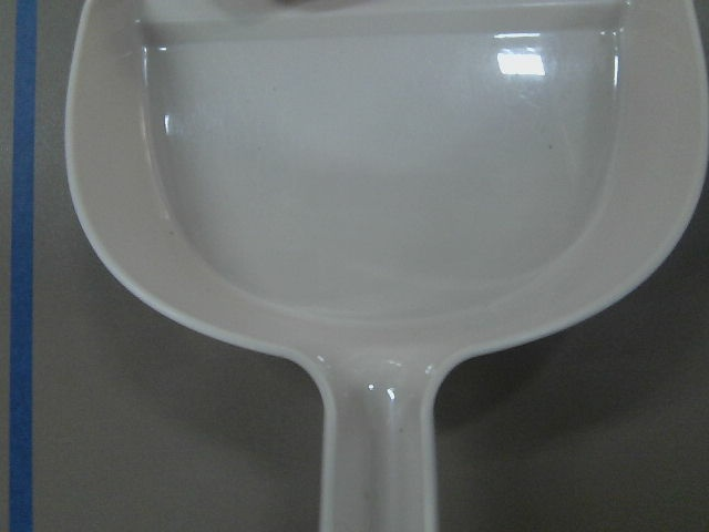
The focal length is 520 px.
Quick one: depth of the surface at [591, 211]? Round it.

About 21 cm from the camera.

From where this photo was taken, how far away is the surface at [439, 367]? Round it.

16 cm or so.

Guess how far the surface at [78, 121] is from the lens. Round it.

Somewhere near 18 cm.

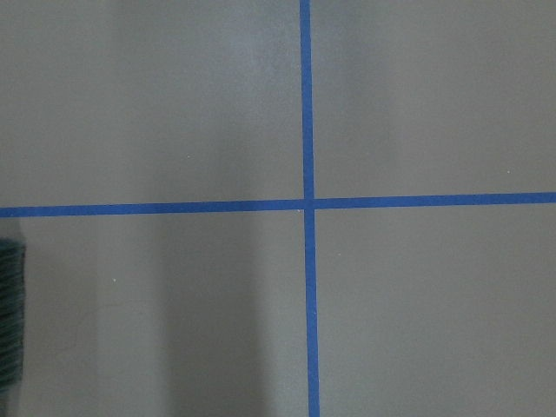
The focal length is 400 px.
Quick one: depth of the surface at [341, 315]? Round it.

About 38 cm from the camera.

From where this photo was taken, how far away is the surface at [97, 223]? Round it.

39 cm or so.

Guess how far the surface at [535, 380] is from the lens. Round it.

Somewhere near 37 cm.

